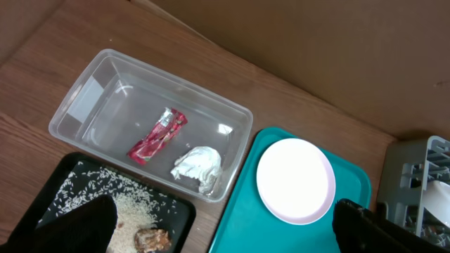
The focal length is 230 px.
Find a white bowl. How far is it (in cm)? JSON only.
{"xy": [296, 181], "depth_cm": 52.2}
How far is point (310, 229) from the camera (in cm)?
50.0
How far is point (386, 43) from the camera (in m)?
0.391
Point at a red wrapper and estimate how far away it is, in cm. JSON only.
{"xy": [167, 126], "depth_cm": 47.7}
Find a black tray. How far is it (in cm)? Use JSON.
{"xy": [176, 213], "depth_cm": 46.1}
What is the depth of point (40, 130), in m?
0.461
